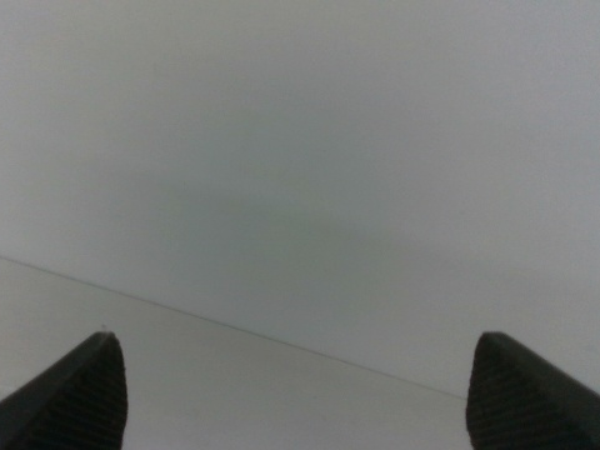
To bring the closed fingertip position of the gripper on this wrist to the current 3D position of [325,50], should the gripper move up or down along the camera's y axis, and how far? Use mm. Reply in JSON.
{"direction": "up", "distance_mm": 189}

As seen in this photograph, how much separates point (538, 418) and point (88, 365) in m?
0.076

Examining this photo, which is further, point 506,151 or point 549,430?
point 506,151

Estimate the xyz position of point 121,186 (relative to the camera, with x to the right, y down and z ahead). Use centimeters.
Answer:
(-19.9, -4.3, 61.9)

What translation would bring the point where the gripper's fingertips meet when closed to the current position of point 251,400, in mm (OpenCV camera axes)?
(-49, 150, 465)

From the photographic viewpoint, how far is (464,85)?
0.502 metres

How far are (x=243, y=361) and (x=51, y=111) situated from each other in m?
0.344

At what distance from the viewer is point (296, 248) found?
23.89 inches

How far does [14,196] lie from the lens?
25.91 inches

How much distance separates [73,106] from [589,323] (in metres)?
0.566

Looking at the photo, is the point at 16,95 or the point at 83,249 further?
the point at 83,249

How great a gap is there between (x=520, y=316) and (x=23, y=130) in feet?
1.854

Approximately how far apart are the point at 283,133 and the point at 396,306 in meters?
0.222

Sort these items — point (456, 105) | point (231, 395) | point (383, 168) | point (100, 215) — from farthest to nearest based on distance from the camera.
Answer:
point (100, 215)
point (231, 395)
point (383, 168)
point (456, 105)

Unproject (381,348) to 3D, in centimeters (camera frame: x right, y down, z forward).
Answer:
(9.1, 13.8, 63.9)

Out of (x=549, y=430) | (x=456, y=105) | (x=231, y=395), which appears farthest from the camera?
(x=231, y=395)

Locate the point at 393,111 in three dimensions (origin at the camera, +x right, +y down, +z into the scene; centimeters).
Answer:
(8.4, -10.3, 52.3)

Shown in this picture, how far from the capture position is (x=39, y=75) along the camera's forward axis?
580mm

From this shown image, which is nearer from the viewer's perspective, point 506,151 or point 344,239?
point 506,151

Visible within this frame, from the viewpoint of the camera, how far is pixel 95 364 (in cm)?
9.8

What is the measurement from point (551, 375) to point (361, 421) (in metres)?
0.522

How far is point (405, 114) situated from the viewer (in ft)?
1.714

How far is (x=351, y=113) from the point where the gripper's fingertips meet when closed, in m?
0.438

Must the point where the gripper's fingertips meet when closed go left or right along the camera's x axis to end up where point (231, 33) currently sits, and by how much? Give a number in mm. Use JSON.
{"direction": "left", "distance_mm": 62}

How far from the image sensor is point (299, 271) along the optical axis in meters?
0.620

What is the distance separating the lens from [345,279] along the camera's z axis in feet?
2.004

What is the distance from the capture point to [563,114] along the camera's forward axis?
49.7cm
